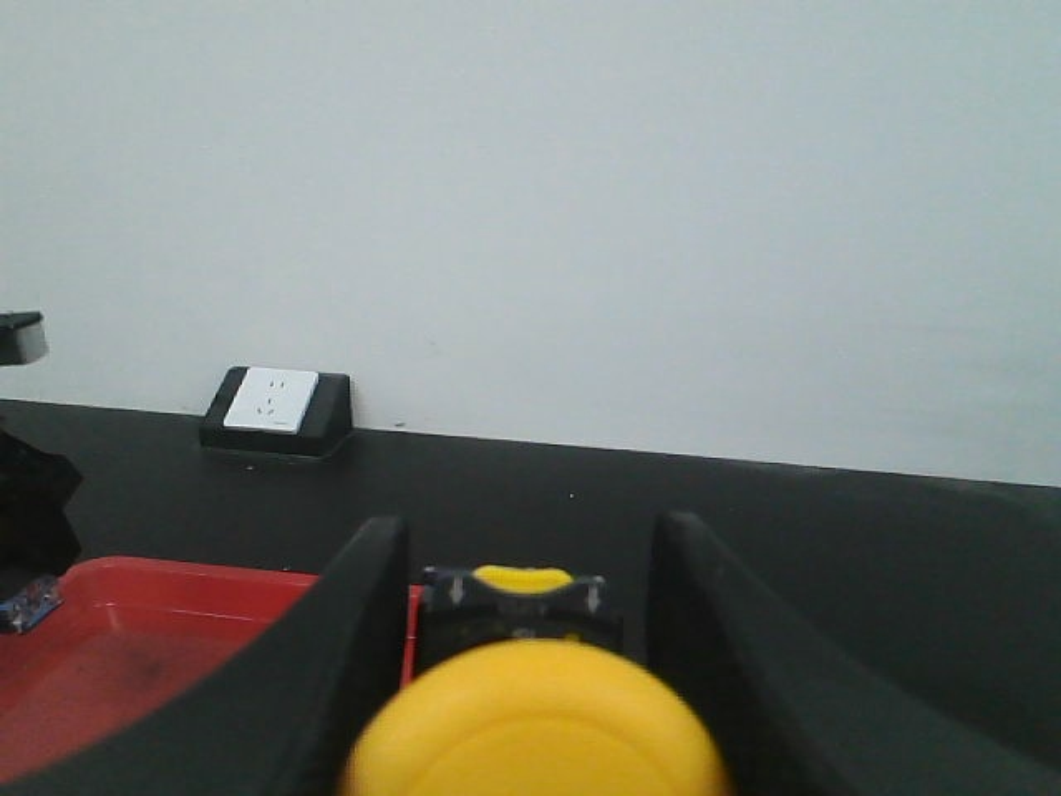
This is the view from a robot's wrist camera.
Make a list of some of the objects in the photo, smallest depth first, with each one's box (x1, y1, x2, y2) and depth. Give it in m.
red plastic tray: [0, 557, 315, 783], 0.602 m
black power outlet box: [199, 366, 353, 458], 0.920 m

